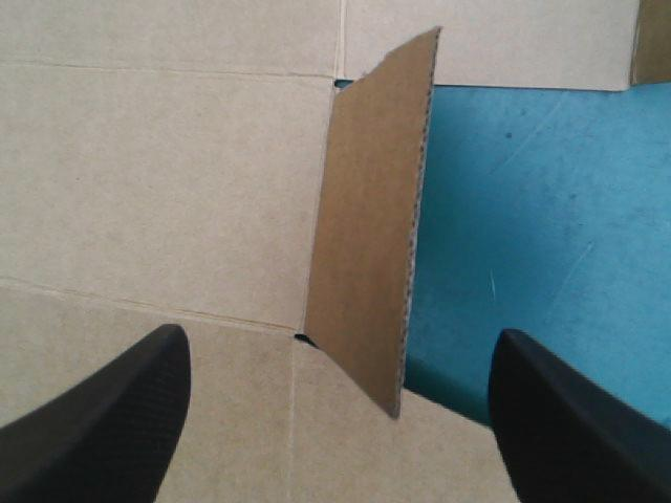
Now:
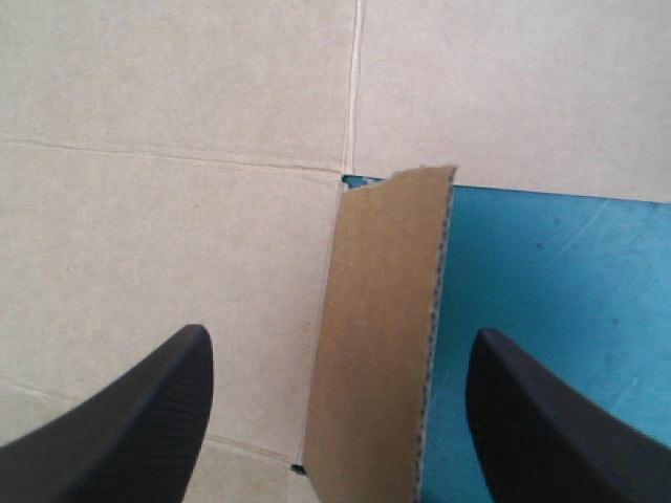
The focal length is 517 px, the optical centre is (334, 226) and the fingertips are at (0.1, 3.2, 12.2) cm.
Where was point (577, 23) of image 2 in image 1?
out of view
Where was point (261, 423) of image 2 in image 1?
[267, 302]
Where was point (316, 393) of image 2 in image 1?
[315, 268]
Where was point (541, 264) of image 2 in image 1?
[511, 151]
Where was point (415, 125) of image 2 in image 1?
[400, 30]
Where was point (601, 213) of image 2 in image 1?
[561, 103]
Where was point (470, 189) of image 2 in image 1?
[449, 87]
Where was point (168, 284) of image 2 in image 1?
[175, 187]
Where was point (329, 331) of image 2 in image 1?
[327, 212]
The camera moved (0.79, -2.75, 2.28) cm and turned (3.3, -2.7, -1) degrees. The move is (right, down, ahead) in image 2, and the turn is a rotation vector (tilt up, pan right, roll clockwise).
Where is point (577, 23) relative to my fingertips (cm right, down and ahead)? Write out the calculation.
In image 1: out of view, so can't triangulate
Estimated depth ≈ 15.7 cm
Right of the camera = (x − centre x) × depth / focal length = (577 − 334) × 15.7 / 517 = 7.4 cm
Down from the camera = (y − centre y) × depth / focal length = (23 − 226) × 15.7 / 517 = -6.2 cm
From the fingertips = (right, down, depth) − fingertips = (7.4, -6.2, 15.7) − (0.1, 3.2, 12.2) = (7.3, -9.4, 3.5) cm
Would the fingertips close on that exact spot? no
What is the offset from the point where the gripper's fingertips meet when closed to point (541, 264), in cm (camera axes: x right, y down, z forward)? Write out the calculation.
In image 1: (511, 151)
Lens distortion: small
Without the rotation = (511, 151) rotated by (-3.3, 2.7, 1) degrees = (538, 183)
Disparity in y = 183 − 264 = -81 px
Pixels from centre = 183 − 226 = -43 px
Depth = (focal length × move down − pixels from centre × move ahead) / disparity = (517 × (-2.75) − (-43) × 2.28) / (-81) = (-1421.75 − (-98.04)) / (-81) = -1323.71 / (-81) = 16.3 cm
Right of the camera = (x − centre x) × depth / focal length = (541 − 334) × 16.3 / 517 = 6.5 cm
Down from the camera = (y − centre y) × depth / focal length = (264 − 226) × 16.3 / 517 = 1.2 cm
From the fingertips = (right, down, depth) − fingertips = (6.5, 1.2, 16.3) − (0.1, 3.2, 12.2) = (6.4, -2.0, 4.1) cm
Would the fingertips close on that exact spot? no
